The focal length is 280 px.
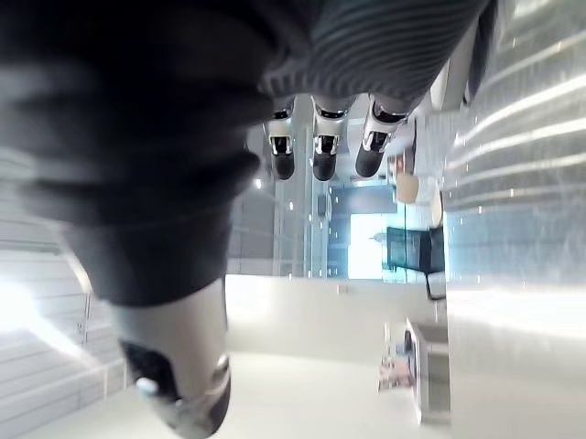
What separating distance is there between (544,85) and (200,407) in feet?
1.14

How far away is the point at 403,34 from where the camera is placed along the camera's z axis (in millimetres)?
68

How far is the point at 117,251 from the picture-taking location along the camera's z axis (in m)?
0.06

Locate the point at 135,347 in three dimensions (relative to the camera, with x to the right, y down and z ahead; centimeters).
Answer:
(-3.8, 3.0, 7.0)

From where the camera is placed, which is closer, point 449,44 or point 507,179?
point 449,44

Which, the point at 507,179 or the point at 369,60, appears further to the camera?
the point at 507,179

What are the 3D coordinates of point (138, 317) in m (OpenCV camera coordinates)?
(-0.035, 0.021, 0.066)

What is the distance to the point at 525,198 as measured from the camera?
273 mm

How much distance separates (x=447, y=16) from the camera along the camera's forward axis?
65mm

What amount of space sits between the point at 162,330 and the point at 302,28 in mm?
78

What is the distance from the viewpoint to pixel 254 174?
65mm

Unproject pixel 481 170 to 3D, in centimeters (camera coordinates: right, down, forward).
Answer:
(26.2, -8.0, 37.1)

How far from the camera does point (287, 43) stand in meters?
0.06

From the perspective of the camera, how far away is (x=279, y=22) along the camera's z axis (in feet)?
0.18

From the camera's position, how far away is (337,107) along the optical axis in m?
0.14

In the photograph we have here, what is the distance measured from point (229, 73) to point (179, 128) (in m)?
0.01

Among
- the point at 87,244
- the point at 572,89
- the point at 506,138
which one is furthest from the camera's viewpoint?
the point at 506,138

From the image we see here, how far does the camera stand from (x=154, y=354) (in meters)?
0.07

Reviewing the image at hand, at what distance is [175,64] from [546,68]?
327 millimetres

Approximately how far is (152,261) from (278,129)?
0.399ft

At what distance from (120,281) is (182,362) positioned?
0.095ft

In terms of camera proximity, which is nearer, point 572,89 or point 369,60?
point 369,60

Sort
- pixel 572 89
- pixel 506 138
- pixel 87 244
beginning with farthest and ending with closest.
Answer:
pixel 506 138
pixel 572 89
pixel 87 244
